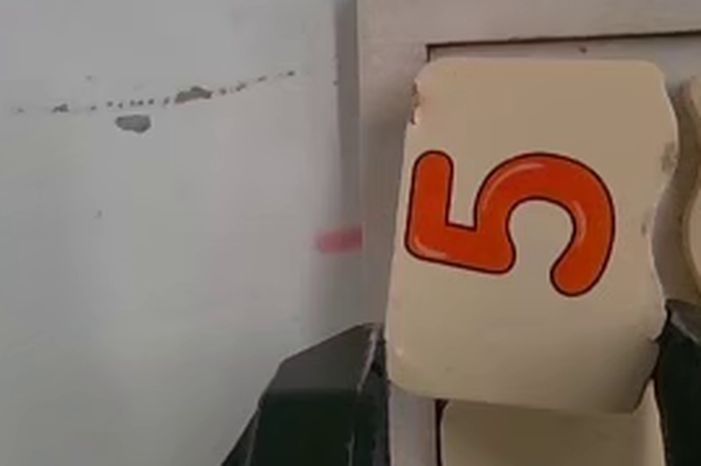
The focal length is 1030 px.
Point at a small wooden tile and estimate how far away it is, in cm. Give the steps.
Location: (525, 295)
Endpoints: (518, 403), (545, 61)
Span in pixels = √((545 − 518)² + (403 − 61)²) = 343 px
Real span ≈ 3.5 cm
Distance from the camera = focal length × real span / span in pixels = 1030 × 3.5 / 343 = 10.5 cm
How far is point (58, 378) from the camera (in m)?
0.124
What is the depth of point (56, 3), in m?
0.124
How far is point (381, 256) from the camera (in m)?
0.119
